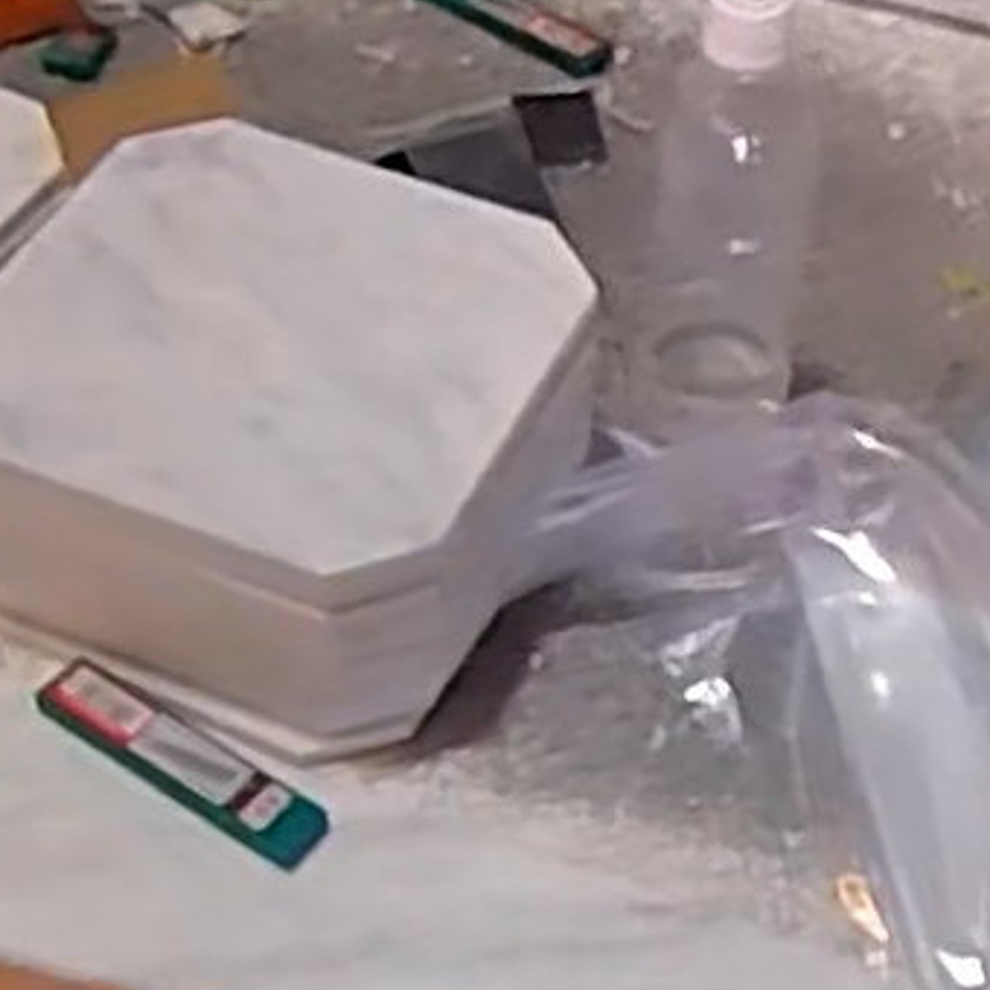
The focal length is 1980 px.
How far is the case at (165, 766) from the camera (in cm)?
69.8
